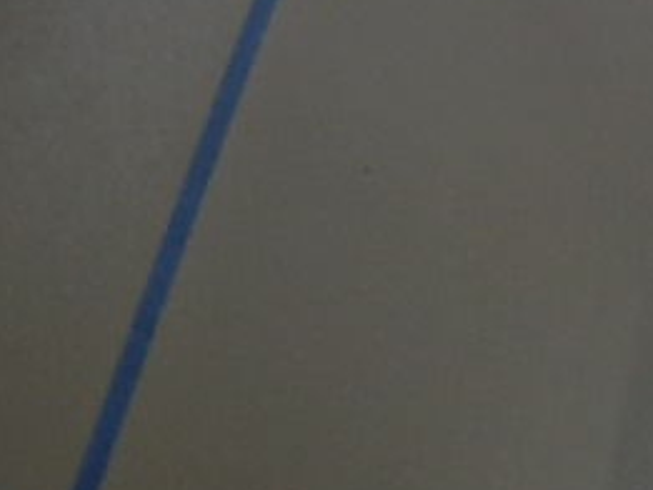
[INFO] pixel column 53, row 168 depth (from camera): 39 centimetres
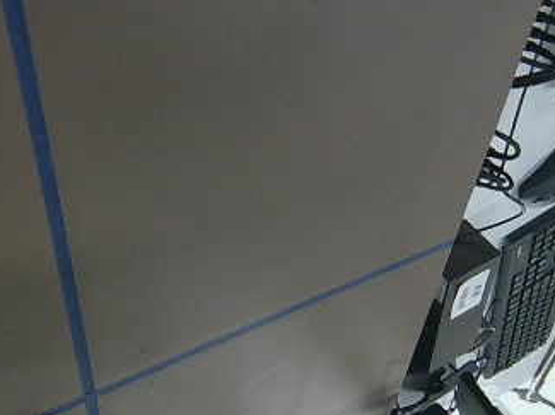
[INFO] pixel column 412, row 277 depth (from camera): 82 centimetres
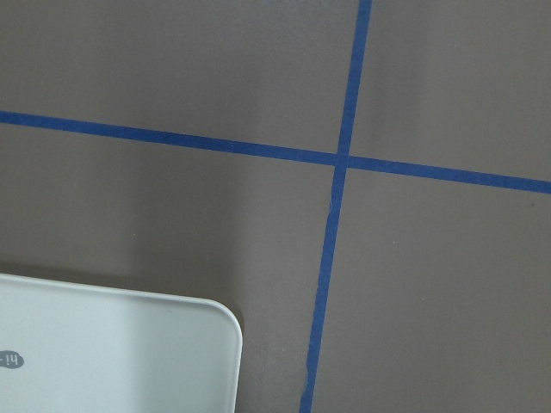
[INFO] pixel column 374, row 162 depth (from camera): 33 centimetres
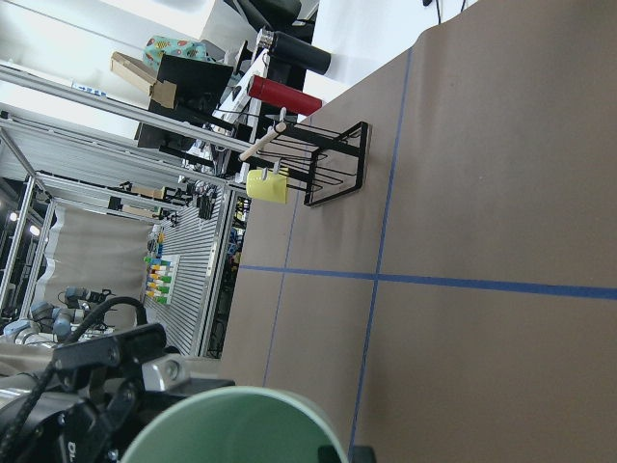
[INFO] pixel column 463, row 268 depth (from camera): 55 centimetres
